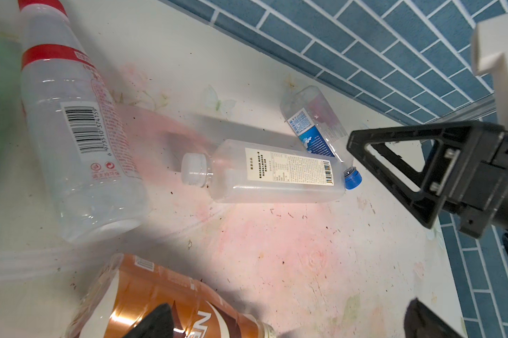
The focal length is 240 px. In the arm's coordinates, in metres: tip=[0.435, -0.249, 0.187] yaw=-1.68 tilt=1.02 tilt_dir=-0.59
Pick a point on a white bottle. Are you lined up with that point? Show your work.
White bottle: pixel (94, 181)
Where the gripper would land if lowered straight down: (191, 298)
Gap right in the image ≈ -0.077 m
Gap up in the image ≈ 0.072 m
Image right, in the arm's axes = (cos(yaw), sin(yaw)) = (cos(-1.68), sin(-1.68)) = (-0.109, -0.994)
Image up, in the arm's axes = (-sin(yaw), cos(yaw)) = (0.994, -0.109)
Move = gap right * image right + gap up * image up = -0.077 * (-0.109, -0.994) + 0.072 * (0.994, -0.109) = (0.080, 0.069) m
Goal = tip + move = (0.435, -0.249) + (0.080, 0.069) = (0.515, -0.180) m
Distance to move = sqrt(0.080^2 + 0.069^2) = 0.106 m
Lined up (within 0.02 m)? 0.106 >= 0.02, so no
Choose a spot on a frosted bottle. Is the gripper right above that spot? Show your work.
Frosted bottle: pixel (307, 111)
Where the gripper would land if lowered straight down: (191, 298)
Gap right in the image ≈ 0.131 m
Gap up in the image ≈ 0.221 m
Image right, in the arm's axes = (cos(yaw), sin(yaw)) = (cos(-1.68), sin(-1.68)) = (-0.109, -0.994)
Image up, in the arm's axes = (-sin(yaw), cos(yaw)) = (0.994, -0.109)
Move = gap right * image right + gap up * image up = 0.131 * (-0.109, -0.994) + 0.221 * (0.994, -0.109) = (0.205, -0.154) m
Goal = tip + move = (0.435, -0.249) + (0.205, -0.154) = (0.640, -0.403) m
Distance to move = sqrt(0.205^2 + (-0.154)^2) = 0.256 m
Lined up (within 0.02 m)? 0.256 >= 0.02, so no
